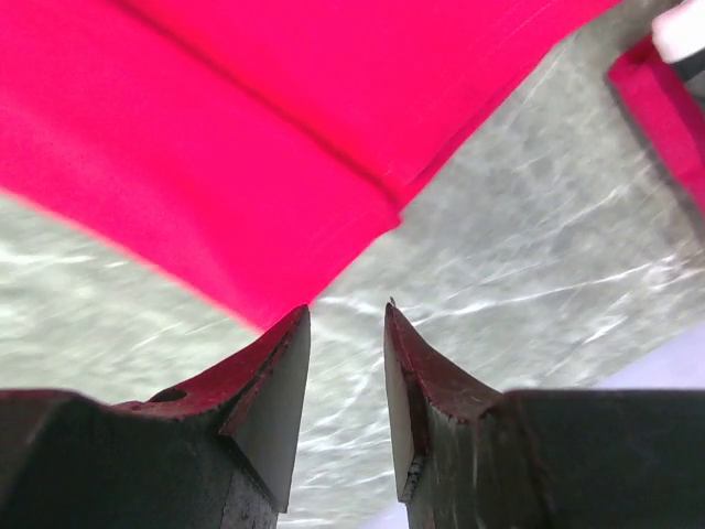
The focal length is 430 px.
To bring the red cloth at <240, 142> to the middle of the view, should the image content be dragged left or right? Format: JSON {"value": "right"}
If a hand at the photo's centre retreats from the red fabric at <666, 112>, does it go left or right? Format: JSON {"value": "left"}
